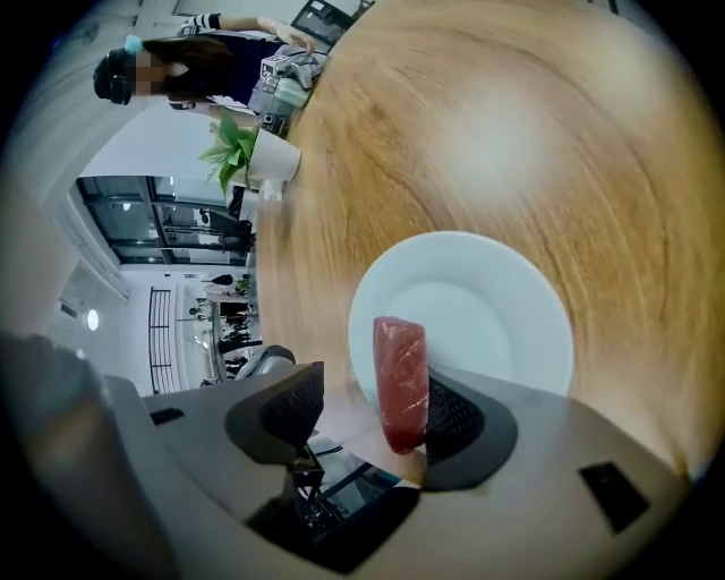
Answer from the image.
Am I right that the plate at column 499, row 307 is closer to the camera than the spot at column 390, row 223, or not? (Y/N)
Y
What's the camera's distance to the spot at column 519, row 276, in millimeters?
Around 67mm
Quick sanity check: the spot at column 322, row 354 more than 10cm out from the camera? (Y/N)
Y
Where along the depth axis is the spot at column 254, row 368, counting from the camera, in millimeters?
Around 112mm
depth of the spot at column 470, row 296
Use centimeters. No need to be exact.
Around 9cm
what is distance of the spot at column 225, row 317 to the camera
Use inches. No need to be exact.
Around 130in
